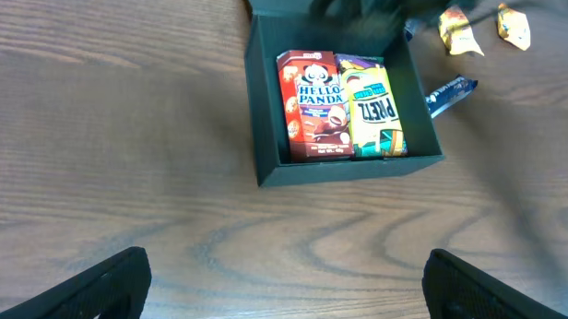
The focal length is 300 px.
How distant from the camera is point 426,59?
0.494 metres

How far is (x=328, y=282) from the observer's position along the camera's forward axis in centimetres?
33.6

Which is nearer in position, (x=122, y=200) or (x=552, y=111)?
(x=122, y=200)

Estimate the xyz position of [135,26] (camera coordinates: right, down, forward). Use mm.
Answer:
(-189, -169, 376)

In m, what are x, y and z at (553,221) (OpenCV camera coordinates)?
(0.412, 0.095, 0.452)

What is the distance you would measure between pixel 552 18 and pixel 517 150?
0.380m

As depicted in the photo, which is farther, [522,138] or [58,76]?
[522,138]

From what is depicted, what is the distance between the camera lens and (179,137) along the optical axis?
1.133 ft

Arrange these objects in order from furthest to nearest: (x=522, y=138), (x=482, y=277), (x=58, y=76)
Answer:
(x=522, y=138)
(x=58, y=76)
(x=482, y=277)

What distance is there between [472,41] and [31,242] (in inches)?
26.03

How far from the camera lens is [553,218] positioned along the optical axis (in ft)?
1.488

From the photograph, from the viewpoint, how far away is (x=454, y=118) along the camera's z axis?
467 millimetres

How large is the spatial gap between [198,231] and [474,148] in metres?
0.419

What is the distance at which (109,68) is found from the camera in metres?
0.350

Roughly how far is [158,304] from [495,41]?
69.3cm

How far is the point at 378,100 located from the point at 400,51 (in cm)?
7.3

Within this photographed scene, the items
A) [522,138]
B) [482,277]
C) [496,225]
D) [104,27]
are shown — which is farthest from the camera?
[522,138]

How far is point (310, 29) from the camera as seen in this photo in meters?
0.364

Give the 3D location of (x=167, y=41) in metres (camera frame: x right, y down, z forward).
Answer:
(-0.150, -0.152, 0.381)

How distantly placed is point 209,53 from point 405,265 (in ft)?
1.204

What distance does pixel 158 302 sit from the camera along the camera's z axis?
0.947 ft

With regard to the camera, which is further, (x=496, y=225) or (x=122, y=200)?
(x=496, y=225)

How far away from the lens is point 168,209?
31.8cm
